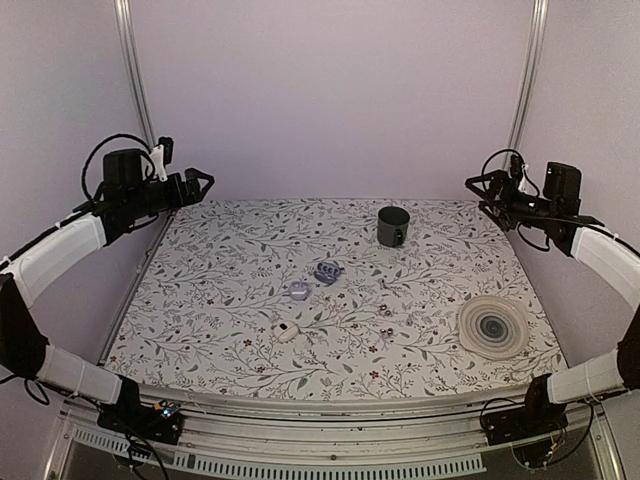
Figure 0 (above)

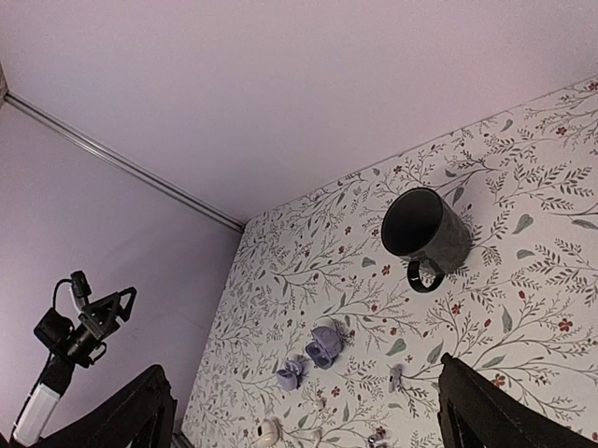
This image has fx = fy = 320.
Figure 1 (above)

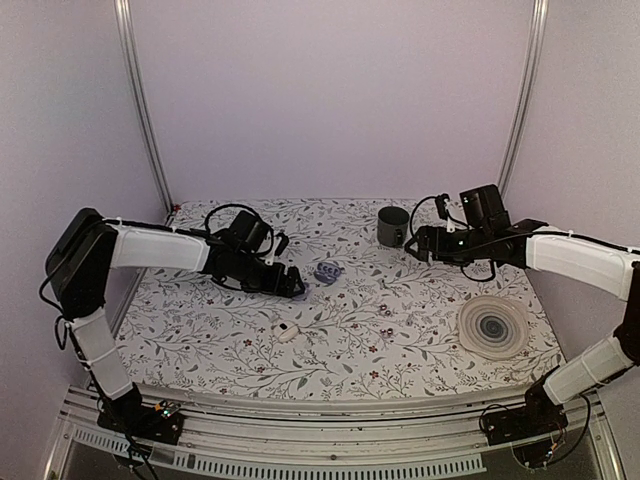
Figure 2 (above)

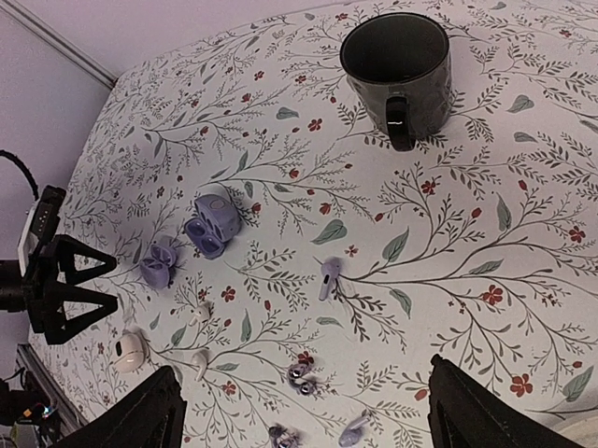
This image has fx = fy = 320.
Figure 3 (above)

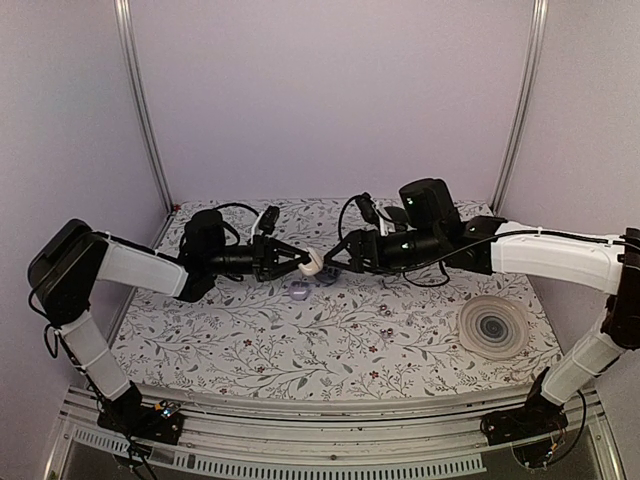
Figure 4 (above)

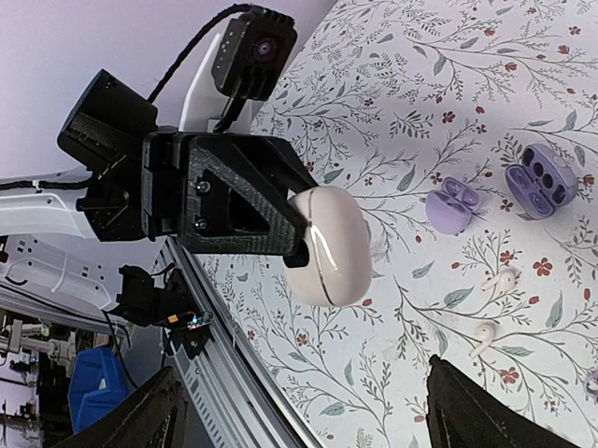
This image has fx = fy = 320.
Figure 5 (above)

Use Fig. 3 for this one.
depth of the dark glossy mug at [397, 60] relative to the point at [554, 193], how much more 5.4cm
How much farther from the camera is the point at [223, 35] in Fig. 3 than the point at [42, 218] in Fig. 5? 26.5cm
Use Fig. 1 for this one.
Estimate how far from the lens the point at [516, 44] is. 30.3cm
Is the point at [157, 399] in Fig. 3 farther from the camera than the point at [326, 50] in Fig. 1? No
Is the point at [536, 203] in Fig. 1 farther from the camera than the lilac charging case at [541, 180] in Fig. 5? Yes
